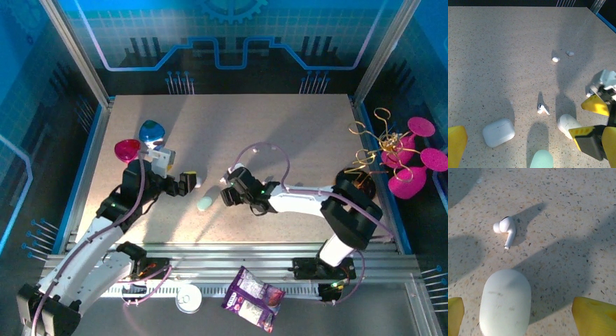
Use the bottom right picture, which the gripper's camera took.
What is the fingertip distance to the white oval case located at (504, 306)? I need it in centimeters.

Roughly 1.7 cm

